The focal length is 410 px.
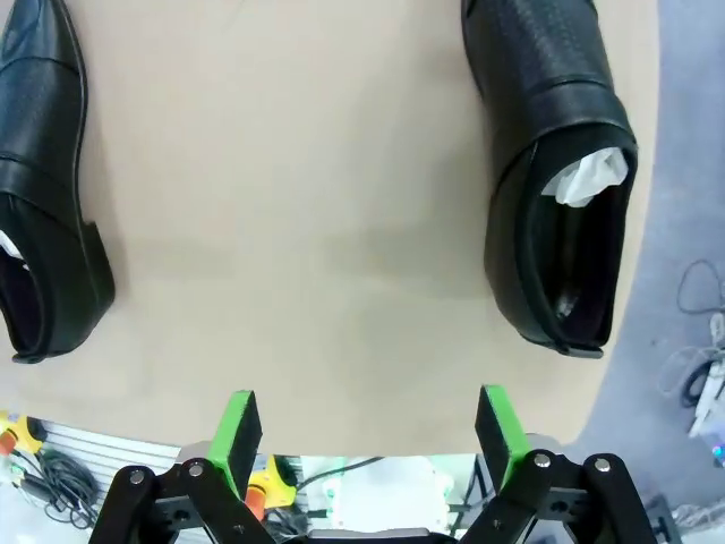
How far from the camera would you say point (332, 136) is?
0.24 meters

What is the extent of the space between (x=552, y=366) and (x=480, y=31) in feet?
0.85

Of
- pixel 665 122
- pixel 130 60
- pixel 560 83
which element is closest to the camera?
pixel 560 83

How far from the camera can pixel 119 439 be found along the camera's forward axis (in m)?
0.55

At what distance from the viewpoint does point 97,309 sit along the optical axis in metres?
0.26

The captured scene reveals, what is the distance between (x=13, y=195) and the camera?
0.17m

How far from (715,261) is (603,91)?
167.6cm

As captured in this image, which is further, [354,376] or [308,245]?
[354,376]

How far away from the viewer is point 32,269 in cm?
19.1

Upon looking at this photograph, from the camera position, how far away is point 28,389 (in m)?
0.34

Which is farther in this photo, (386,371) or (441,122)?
(386,371)

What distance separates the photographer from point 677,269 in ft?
4.01

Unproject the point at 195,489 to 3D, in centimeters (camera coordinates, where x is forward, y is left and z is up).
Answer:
(8.4, 4.0, -4.9)

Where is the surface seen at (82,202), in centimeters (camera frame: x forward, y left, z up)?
(25.9, 21.4, 6.1)

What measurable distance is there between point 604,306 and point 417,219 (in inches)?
5.08

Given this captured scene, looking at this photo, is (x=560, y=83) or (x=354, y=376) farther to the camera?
(x=354, y=376)

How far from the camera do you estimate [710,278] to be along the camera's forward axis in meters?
1.24

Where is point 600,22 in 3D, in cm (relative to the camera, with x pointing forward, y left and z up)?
(20.3, -16.0, 17.4)

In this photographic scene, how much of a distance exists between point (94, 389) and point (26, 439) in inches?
16.13

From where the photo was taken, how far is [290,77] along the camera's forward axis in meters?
0.23

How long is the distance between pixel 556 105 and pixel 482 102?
0.08 metres

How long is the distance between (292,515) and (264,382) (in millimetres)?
386

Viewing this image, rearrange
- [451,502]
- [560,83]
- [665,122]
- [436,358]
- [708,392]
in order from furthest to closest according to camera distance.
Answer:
[708,392], [665,122], [451,502], [436,358], [560,83]
